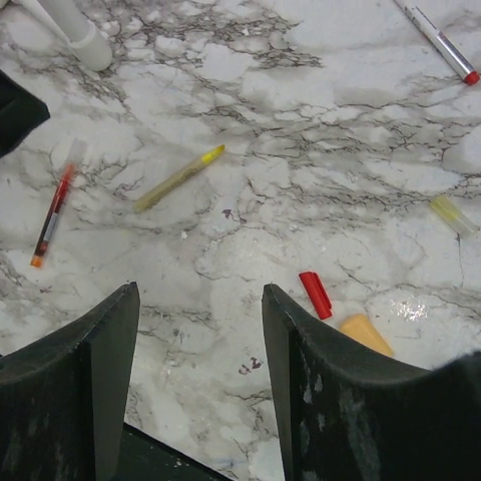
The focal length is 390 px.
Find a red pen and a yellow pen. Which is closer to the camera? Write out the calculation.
Red pen: pixel (76, 152), depth ≈ 42.2 cm
Yellow pen: pixel (149, 199), depth ≈ 38.0 cm
Comparison: 38.0 < 42.2
Closer to the camera: yellow pen
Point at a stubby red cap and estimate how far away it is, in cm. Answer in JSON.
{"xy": [473, 77], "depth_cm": 33.2}
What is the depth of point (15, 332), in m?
0.392
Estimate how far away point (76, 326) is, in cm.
10.2
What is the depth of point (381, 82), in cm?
35.9
